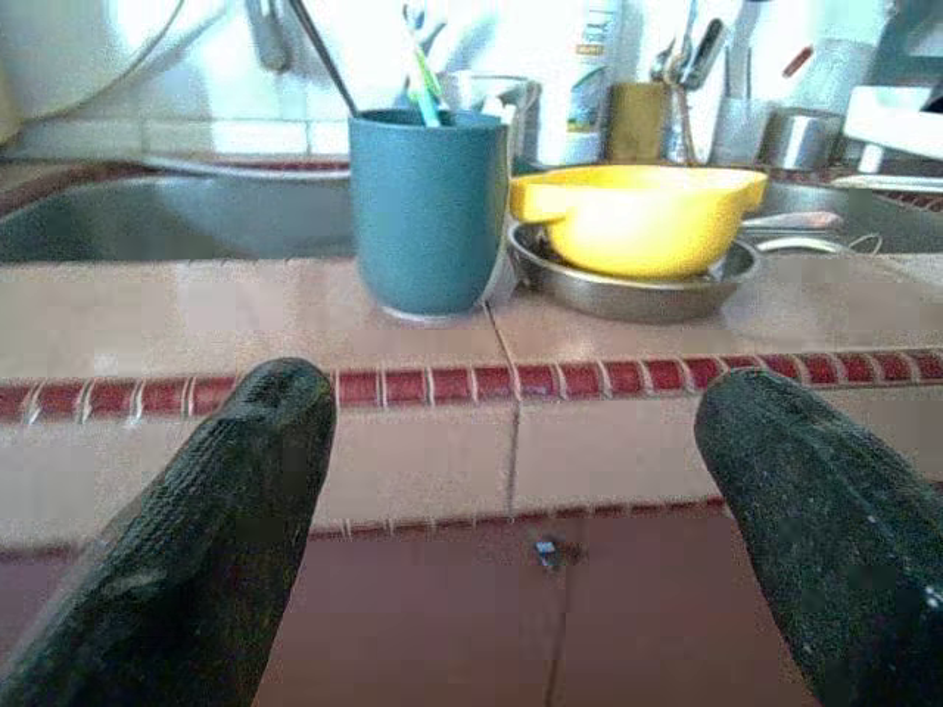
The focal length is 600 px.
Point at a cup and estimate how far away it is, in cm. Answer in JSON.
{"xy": [428, 184], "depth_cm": 26.4}
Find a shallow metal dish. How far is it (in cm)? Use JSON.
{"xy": [610, 298], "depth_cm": 30.1}
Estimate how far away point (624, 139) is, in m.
0.74
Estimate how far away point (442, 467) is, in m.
0.27
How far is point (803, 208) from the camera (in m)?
0.73
